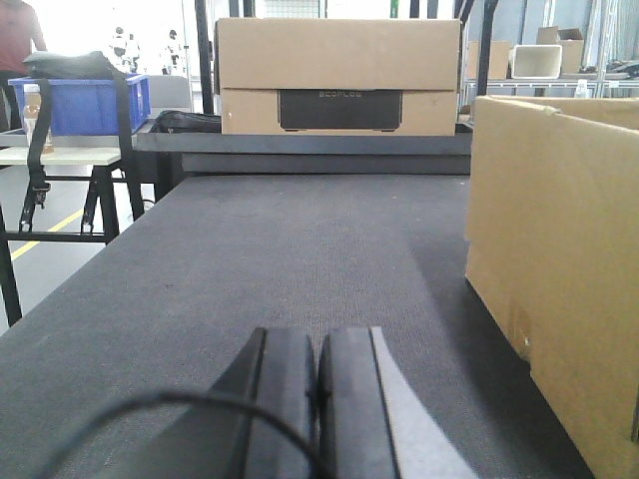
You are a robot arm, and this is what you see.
In camera coordinates, point column 597, row 202 has a depth of 27.0 cm.
The picture puts point column 464, row 405 at a depth of 35.0 cm.
Point column 310, row 310 is farther from the camera than point column 469, row 357 by 8.0 cm.
From where the picture was taken, point column 225, row 166 is about 101.6 cm away.
Of the two, point column 160, row 169 and point column 389, row 291, the farther is point column 160, row 169.
From point column 225, row 166 to point column 310, row 310 it is 59.5 cm.
